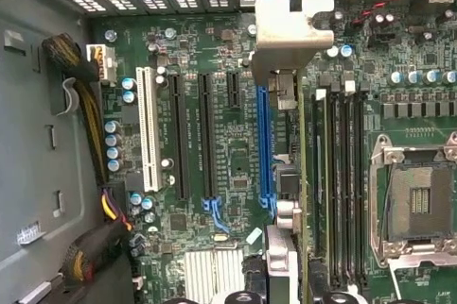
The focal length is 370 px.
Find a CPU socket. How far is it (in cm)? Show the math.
Location: (418, 182)
Edge pixels: (419, 145), (419, 256)
Size in pixels = 256 - 145 = 111 px
Real size ≈ 8.3 cm
Distance = focal length * real size / size in pixels = 370 * 8.3 / 111 = 27.7 cm
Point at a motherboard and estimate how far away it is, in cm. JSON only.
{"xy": [420, 80], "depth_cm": 27.1}
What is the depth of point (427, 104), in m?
0.267
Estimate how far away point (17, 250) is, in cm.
17.4
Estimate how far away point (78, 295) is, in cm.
18.9
